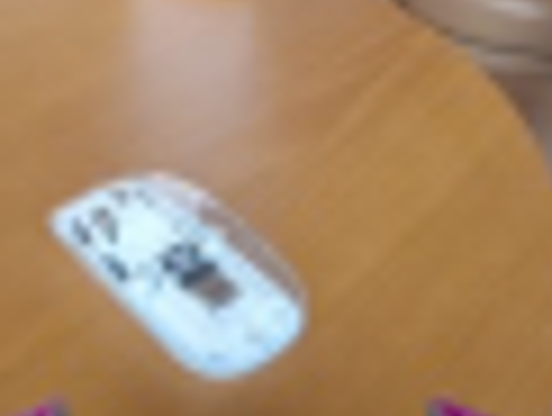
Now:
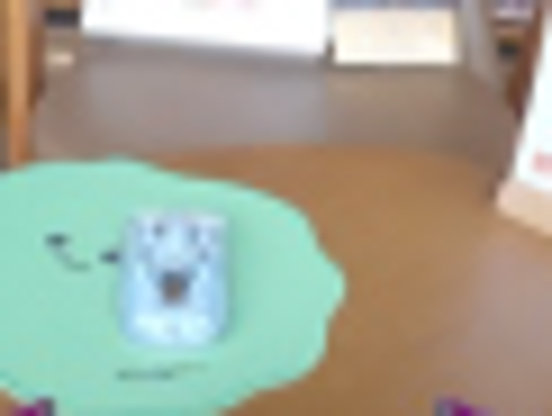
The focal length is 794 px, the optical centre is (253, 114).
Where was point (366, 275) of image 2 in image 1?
out of view
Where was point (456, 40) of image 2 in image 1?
out of view
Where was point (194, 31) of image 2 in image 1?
out of view
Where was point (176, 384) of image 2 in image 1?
out of view
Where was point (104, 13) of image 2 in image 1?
out of view
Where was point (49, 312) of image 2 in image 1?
out of view
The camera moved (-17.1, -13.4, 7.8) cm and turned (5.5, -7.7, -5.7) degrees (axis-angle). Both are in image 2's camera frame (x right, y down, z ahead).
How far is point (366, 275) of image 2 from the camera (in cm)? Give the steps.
Same point in image 1: out of view, so can't triangulate
Estimated depth ≈ 45.8 cm
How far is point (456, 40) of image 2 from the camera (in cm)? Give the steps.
Same point in image 1: out of view, so can't triangulate
Estimated depth ≈ 95.6 cm
